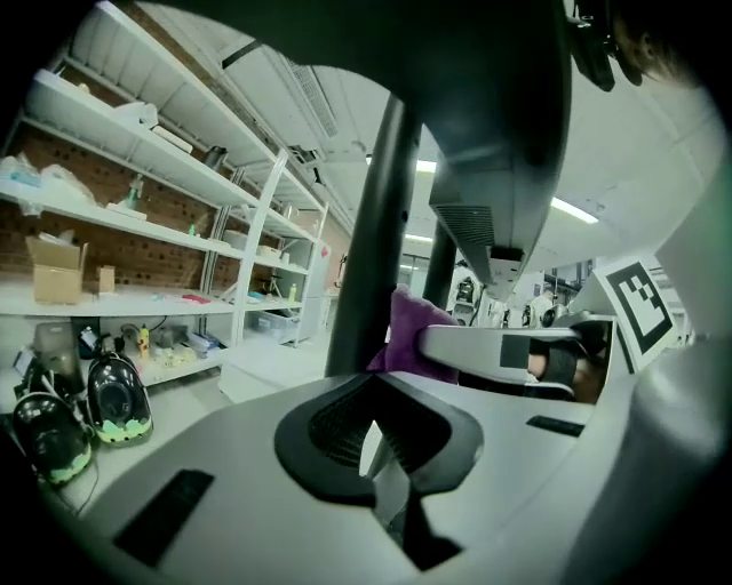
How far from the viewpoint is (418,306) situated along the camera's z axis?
132 mm

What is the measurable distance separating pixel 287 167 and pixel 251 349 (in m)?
2.46

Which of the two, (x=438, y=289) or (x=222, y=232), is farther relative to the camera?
(x=222, y=232)

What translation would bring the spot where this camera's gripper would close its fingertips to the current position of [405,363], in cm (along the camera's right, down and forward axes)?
(1.7, 0.0, 0.4)

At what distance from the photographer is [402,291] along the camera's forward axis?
0.454 feet

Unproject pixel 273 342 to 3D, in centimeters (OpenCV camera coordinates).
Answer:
(-106.0, 59.3, 171.8)

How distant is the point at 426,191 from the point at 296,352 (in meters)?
3.27

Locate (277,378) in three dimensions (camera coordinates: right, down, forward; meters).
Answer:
(-0.507, 0.495, 0.815)

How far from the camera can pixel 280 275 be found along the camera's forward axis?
227.9cm

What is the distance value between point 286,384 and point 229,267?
1.62 metres

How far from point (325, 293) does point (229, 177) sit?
231.2cm

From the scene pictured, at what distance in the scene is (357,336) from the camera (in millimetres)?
133

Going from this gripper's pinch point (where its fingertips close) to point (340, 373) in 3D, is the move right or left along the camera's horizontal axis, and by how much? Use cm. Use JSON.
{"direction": "left", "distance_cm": 3.3}

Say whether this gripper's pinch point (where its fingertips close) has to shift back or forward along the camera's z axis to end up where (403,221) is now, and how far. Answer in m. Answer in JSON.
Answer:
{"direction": "forward", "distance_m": 0.036}

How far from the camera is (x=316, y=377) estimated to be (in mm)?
903

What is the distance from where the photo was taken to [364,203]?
13.9 cm

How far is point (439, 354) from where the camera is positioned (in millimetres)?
103

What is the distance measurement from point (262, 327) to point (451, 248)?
6.746 feet

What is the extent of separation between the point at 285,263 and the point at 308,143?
62.94 inches

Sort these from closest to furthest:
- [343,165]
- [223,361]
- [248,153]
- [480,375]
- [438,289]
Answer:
[480,375] < [438,289] < [223,361] < [248,153] < [343,165]

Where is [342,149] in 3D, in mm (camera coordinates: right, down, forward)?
(-410, -2093, 2149)

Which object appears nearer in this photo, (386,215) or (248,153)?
(386,215)

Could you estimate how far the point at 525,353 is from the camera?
71 millimetres

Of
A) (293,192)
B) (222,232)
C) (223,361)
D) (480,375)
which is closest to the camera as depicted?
(480,375)

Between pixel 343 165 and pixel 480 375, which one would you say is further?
pixel 343 165

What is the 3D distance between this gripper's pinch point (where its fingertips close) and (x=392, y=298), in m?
0.05

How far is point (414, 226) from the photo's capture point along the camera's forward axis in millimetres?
4501
